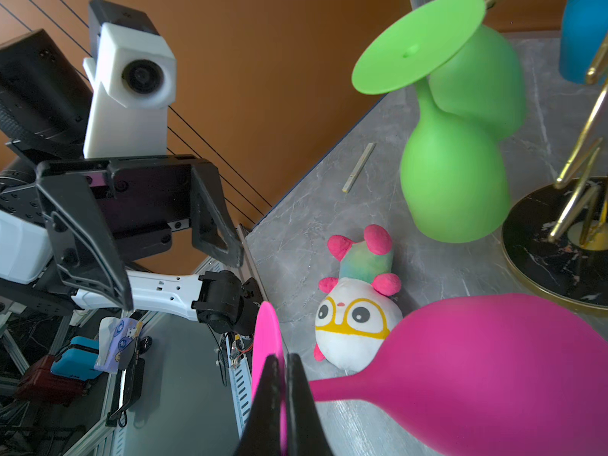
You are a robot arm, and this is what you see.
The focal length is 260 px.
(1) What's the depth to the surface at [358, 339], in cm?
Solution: roughly 32.8 centimetres
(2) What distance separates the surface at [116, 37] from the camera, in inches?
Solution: roughly 4.6 inches
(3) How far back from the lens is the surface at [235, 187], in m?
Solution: roughly 0.701 metres
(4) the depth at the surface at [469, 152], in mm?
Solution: roughly 199 millimetres
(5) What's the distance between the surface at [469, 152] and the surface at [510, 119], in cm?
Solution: roughly 11.5 centimetres
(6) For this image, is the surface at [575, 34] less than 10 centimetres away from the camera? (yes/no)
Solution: no
